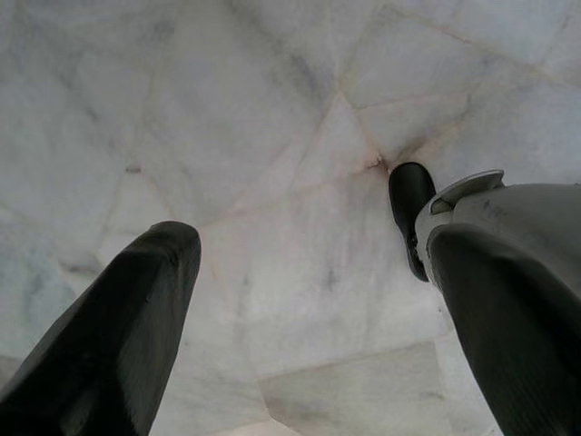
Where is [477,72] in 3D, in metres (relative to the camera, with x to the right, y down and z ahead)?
(0.283, -0.223, 0.557)

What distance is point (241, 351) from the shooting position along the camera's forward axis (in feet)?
2.336

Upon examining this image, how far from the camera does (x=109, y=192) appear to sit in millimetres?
712

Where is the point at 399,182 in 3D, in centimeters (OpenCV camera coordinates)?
(17.1, -5.7, 58.5)

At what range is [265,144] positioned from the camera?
63.4cm

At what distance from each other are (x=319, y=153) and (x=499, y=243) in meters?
0.552

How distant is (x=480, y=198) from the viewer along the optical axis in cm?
27.1

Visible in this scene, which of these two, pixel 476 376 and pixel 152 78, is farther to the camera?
pixel 152 78

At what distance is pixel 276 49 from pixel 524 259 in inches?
23.97

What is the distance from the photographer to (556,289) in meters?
0.065

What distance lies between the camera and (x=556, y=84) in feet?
1.775

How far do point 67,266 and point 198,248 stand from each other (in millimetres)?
811

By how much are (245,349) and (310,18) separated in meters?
0.600

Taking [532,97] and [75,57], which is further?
[75,57]

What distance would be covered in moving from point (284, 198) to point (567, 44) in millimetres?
482

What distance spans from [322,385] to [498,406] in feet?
2.213

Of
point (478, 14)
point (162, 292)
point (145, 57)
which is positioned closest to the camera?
point (162, 292)

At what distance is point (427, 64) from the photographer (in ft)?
1.861

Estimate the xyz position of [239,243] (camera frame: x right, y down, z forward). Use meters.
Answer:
(-0.099, 0.048, 0.674)

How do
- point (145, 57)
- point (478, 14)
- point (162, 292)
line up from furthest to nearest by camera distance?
point (145, 57) → point (478, 14) → point (162, 292)

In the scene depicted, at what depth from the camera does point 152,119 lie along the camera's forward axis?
2.184 ft

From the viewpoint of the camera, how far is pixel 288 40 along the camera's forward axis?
59.8cm

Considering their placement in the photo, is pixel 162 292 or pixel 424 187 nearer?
pixel 162 292
